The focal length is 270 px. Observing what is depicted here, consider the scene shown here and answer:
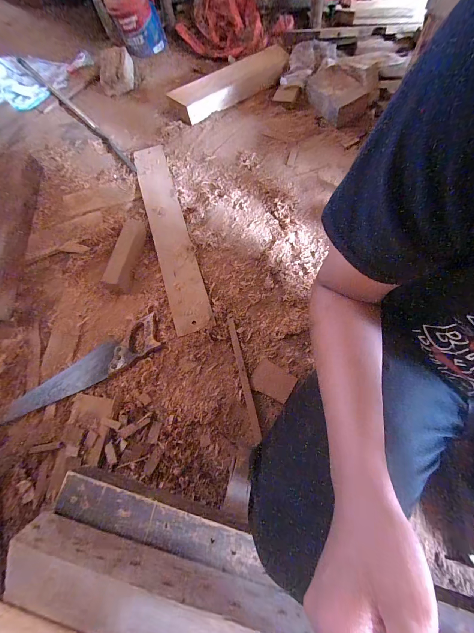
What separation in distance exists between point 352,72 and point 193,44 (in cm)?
67.8

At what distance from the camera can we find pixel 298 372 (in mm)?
736

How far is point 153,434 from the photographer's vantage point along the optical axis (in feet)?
2.223

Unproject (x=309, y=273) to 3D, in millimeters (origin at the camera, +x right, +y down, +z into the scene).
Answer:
(218, -128, 814)

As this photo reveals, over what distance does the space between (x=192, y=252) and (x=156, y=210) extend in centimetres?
20.9

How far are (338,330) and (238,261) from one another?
1.876ft

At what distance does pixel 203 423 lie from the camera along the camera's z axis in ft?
2.253

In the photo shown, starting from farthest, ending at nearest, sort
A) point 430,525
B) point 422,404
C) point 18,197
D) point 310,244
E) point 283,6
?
point 283,6, point 18,197, point 310,244, point 430,525, point 422,404

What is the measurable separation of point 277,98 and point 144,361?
105.7 cm

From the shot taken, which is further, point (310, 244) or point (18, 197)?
point (18, 197)

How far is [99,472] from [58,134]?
1.206 m

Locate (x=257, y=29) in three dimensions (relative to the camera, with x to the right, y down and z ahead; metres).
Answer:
(0.086, -1.167, 1.104)

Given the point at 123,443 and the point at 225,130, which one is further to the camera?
the point at 225,130

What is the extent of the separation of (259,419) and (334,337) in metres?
0.428

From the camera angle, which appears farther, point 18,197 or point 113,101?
point 113,101

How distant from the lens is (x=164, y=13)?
1077 mm

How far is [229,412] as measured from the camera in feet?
2.295

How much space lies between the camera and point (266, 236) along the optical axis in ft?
2.878

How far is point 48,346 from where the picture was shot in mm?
837

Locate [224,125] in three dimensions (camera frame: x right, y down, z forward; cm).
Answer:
(-4.4, -71.7, 102.1)

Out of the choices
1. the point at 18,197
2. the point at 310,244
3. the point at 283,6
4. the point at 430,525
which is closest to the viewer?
the point at 430,525

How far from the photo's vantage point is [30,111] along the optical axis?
3.558 ft

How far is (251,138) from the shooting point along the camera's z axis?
1.002m
